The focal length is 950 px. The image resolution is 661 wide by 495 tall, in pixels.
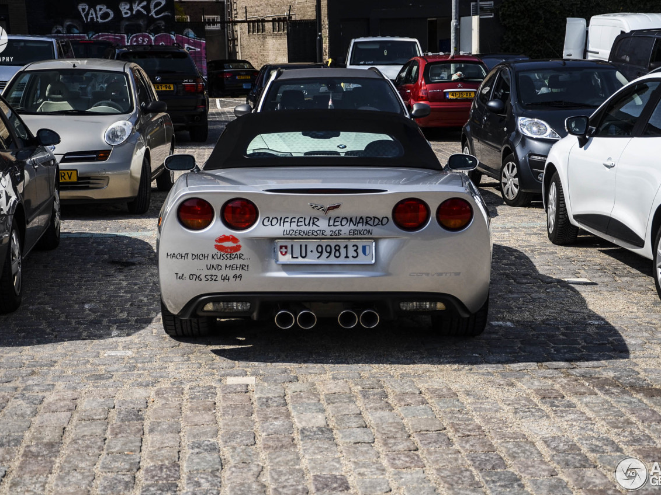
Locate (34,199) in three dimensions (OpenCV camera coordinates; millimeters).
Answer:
(-2281, -371, 7292)

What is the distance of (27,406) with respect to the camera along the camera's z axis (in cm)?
450

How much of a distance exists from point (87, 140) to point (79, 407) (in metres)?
6.24

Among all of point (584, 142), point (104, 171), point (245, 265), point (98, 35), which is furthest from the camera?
point (98, 35)

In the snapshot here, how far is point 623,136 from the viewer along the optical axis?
738 centimetres

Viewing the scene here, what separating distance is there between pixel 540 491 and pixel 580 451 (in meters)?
0.46

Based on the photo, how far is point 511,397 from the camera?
182 inches

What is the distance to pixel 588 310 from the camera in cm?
646

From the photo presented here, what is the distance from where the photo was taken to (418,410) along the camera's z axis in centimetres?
444

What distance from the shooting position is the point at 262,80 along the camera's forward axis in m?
20.0

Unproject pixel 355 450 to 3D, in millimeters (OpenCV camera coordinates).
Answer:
(105, 849, 3954)

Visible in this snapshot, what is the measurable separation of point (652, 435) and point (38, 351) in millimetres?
3379

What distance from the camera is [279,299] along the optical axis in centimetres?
505

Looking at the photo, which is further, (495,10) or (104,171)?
(495,10)

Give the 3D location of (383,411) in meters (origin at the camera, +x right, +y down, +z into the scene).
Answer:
(0.25, 0.77, 4.42)

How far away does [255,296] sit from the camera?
505 centimetres

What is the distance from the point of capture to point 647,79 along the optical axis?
24.5 feet

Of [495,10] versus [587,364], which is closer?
[587,364]

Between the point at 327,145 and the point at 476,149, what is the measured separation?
6.77m

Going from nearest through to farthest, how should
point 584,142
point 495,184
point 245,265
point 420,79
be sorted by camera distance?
point 245,265 < point 584,142 < point 495,184 < point 420,79

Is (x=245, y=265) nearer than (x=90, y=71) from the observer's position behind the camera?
Yes

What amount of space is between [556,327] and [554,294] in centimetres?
96

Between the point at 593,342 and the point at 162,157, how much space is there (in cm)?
769
